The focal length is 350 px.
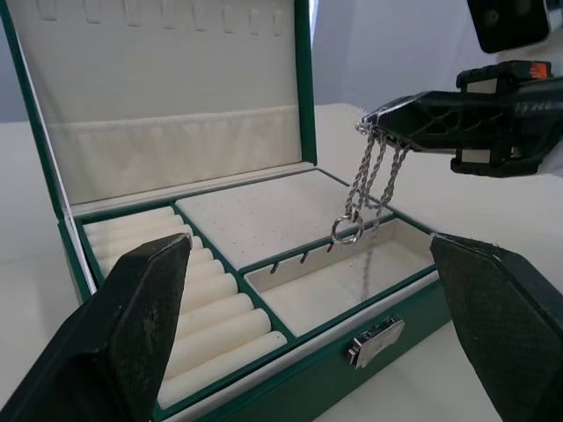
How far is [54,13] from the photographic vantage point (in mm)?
211

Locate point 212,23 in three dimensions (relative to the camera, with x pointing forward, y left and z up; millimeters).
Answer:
(269, 52, 150)

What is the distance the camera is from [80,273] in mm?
174

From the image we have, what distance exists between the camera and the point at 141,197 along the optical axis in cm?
25.5

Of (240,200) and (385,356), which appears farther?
(240,200)

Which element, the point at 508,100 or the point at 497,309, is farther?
the point at 508,100

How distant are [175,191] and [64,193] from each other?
75mm

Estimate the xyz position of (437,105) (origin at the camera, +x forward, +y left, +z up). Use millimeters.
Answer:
(160, -75, 51)

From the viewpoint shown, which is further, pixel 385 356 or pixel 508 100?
pixel 385 356

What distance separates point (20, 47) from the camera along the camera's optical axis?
0.656ft

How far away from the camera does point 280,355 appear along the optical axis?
145 millimetres

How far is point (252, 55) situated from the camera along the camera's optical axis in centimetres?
29.4

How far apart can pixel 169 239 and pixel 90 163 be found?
183 millimetres

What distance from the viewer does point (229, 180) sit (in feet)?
0.962

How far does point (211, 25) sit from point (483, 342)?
0.281 metres

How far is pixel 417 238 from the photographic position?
0.840 ft

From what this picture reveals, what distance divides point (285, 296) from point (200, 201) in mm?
99
